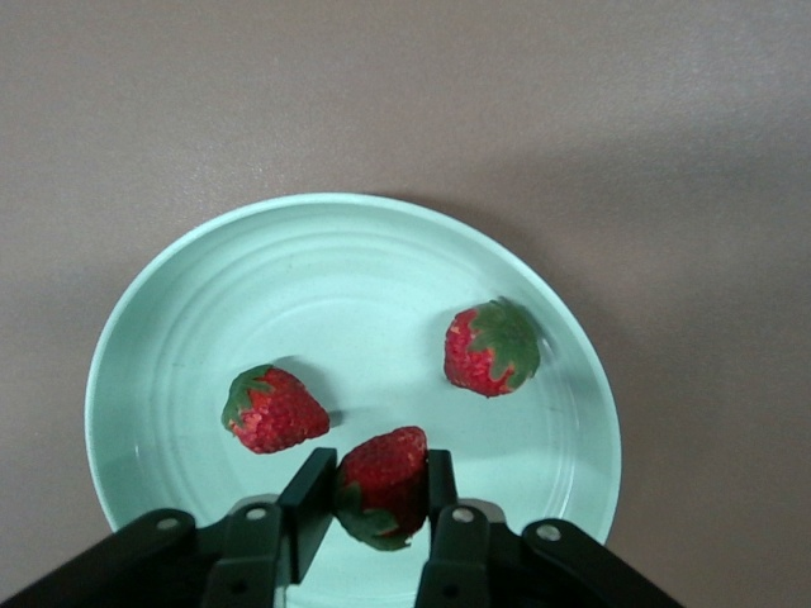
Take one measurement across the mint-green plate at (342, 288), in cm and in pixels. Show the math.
Physical size ≈ 17.9 cm
Edges: (94, 357), (602, 370)
Size in pixels = √((602 - 94)² + (370 - 357)²) = 508 px
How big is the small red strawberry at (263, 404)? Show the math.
Physical size ≈ 3.4 cm
Edges: (236, 377), (301, 442)
Size in pixels = √((301 - 236)² + (442 - 377)²) = 92 px
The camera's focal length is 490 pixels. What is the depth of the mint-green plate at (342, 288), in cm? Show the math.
Distance = focal length · physical size / size in pixels = 490 · 17.9 / 508 = 17.3 cm
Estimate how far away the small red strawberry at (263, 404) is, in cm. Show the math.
Distance = focal length · physical size / size in pixels = 490 · 3.4 / 92 = 18.1 cm
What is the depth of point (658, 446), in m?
0.19
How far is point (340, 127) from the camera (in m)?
0.18
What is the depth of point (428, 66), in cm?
17.0
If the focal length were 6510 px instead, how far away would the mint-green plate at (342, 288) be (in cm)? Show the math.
Distance = focal length · physical size / size in pixels = 6510 · 17.9 / 508 = 229.4 cm
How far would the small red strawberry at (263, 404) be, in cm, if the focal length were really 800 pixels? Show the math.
Distance = focal length · physical size / size in pixels = 800 · 3.4 / 92 = 29.6 cm
